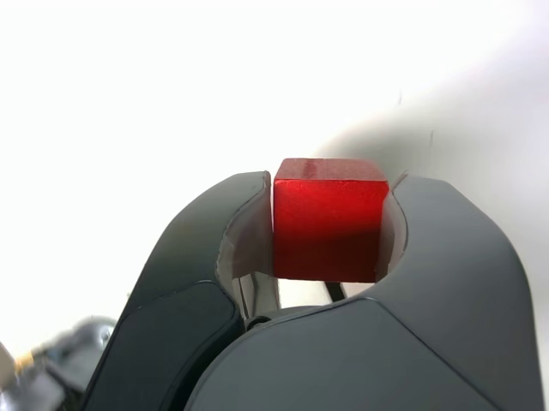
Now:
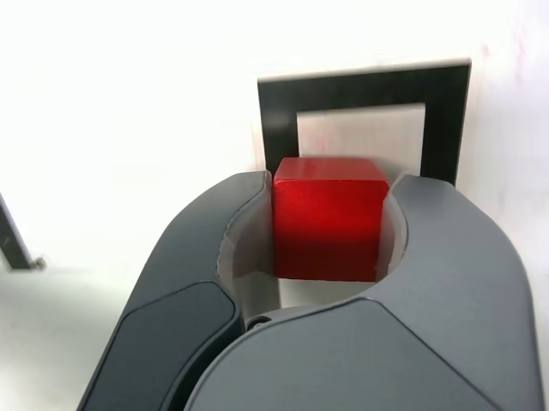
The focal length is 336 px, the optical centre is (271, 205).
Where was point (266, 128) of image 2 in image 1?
[328, 286]
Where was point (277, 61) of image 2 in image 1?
hidden
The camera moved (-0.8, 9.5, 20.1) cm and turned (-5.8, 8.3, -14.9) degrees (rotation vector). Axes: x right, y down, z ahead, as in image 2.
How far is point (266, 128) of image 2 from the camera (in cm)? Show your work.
Same point in image 1: (328, 286)
Lens distortion: small
Without the rotation = (328, 286) rotated by (5.8, -8.3, 14.9) degrees = (261, 256)
Shift in y = 256 − 128 = 128 px
Pixels from centre = 256 − 205 = 51 px
Depth = (focal length × move down − pixels from centre × move ahead) / shift = (336 × 9.5 − 51 × 20.1) / 128 = (3192 − 1025.1) / 128 = 2166.9 / 128 = 16.9 cm
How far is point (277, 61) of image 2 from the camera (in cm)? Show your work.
Same point in image 1: hidden, so can't triangulate
Estimated depth ≈ 15.7 cm
